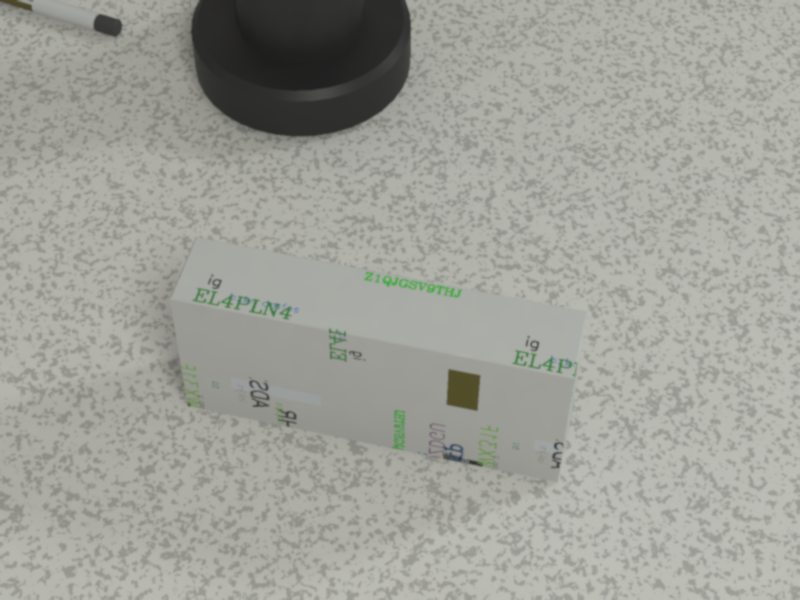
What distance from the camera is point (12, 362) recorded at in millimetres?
798

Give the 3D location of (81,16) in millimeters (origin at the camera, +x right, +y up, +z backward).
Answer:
(-185, 164, -939)

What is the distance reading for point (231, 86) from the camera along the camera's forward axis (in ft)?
2.87

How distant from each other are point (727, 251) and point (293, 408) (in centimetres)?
24.8

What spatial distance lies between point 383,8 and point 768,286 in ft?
0.87

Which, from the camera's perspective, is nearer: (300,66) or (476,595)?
(476,595)

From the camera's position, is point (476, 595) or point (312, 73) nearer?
point (476, 595)

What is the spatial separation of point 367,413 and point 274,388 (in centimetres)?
4.5

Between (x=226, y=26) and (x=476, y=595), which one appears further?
(x=226, y=26)

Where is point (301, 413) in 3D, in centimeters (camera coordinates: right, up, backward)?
(-4.6, -5.3, -76.3)

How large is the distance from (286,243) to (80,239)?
0.354 feet

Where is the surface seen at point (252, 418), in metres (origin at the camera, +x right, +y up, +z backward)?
(-0.071, -0.057, -0.776)

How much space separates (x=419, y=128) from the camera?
89.9 centimetres

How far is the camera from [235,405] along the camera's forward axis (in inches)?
30.35

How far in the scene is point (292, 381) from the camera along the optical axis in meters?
0.74

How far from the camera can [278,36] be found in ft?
2.85

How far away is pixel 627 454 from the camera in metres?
0.77

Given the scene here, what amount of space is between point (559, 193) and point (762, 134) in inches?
4.87

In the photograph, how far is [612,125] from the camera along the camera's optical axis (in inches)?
35.47

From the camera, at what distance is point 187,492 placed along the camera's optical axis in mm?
753

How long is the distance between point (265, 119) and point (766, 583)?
0.36 m
